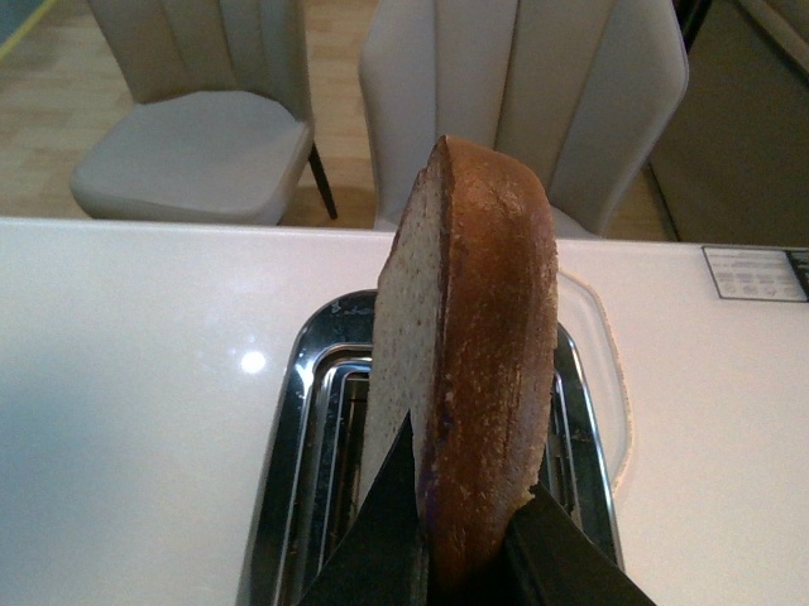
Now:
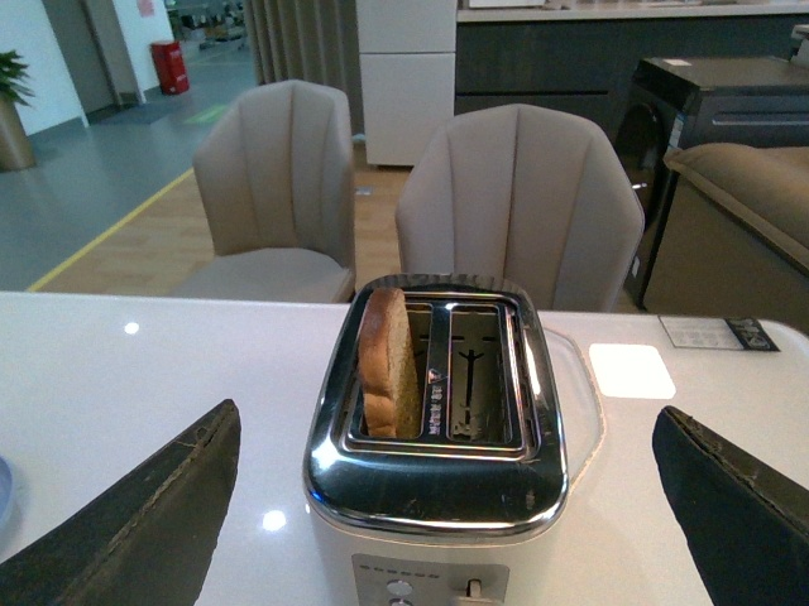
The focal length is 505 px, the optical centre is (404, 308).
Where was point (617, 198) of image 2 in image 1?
[656, 46]
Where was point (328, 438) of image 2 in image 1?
out of view
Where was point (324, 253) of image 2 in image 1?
[272, 99]
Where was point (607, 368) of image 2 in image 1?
[637, 340]
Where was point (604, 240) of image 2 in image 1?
[631, 106]
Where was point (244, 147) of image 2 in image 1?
out of view
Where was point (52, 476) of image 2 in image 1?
out of view
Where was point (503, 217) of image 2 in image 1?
[502, 69]
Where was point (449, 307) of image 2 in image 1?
hidden
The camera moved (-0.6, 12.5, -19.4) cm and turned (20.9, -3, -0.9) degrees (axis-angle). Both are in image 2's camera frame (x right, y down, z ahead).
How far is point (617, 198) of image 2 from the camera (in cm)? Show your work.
In image 1: (656, 46)
Lens distortion: small
Without the rotation = (656, 46) rotated by (-20.9, 3, 0.9) degrees = (663, 250)
Shift in y = 250 - 198 = 52 px
Pixels from centre = 250 - 308 = -58 px
Depth = (focal length * move down - pixels from centre * move ahead) / shift = (505 * 12.5 - (-58) * (-19.4)) / 52 = (6312.5 - 1125.2) / 52 = 5187.3 / 52 = 99.8 cm
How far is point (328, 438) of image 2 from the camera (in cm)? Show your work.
In image 1: out of view, so can't triangulate
Depth ≈ 29.6 cm
